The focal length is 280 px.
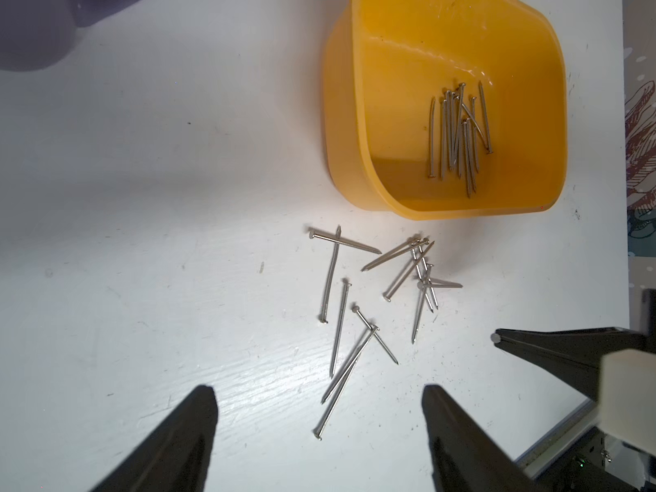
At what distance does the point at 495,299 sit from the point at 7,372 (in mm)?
413

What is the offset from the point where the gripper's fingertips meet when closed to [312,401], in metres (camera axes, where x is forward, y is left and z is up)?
(0.127, 0.011, -0.068)

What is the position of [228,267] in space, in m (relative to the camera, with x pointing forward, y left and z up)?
(0.190, 0.069, -0.014)

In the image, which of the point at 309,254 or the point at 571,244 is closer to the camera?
the point at 309,254

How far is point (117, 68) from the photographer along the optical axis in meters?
0.16

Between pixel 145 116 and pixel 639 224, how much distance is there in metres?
0.82

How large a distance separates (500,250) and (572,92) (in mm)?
278

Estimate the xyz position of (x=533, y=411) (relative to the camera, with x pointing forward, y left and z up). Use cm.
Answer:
(38.3, -27.7, -20.8)

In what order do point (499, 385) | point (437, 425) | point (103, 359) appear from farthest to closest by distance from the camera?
point (499, 385) > point (103, 359) > point (437, 425)

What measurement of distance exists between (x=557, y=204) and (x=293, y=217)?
40.2 cm

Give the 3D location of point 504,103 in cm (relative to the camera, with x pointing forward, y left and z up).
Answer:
(30.1, -19.0, 14.5)

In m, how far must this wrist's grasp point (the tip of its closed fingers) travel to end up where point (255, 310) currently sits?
0.12

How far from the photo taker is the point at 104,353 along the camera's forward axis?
159 millimetres

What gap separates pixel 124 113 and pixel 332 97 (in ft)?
0.43

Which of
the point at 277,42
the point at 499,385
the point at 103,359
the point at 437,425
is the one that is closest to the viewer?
the point at 437,425

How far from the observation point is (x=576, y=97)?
41.7cm

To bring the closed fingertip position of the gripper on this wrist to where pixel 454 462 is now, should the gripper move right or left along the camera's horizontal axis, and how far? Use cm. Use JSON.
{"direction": "right", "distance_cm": 3.6}

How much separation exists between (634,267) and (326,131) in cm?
71.9

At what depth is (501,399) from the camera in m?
0.35

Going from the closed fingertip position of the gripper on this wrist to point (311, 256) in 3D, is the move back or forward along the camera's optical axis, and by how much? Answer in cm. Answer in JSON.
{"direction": "forward", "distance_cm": 12.3}

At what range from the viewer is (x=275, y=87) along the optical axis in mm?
201

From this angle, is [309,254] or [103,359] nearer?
[103,359]

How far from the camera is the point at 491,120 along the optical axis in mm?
312

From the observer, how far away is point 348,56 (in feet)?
0.53

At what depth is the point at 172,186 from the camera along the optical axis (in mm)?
172

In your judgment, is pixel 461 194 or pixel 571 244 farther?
pixel 571 244

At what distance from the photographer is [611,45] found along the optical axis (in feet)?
1.52
